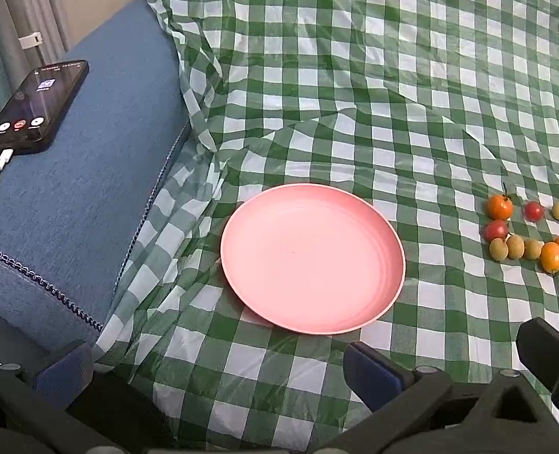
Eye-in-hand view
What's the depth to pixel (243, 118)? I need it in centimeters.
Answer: 58.6 cm
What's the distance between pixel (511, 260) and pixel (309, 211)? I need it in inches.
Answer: 11.0 in
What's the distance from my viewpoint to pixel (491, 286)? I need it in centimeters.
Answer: 41.1 cm
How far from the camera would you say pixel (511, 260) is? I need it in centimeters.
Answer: 44.0 cm
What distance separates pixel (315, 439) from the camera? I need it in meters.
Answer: 0.303 m
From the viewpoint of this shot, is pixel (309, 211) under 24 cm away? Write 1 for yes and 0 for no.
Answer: 0
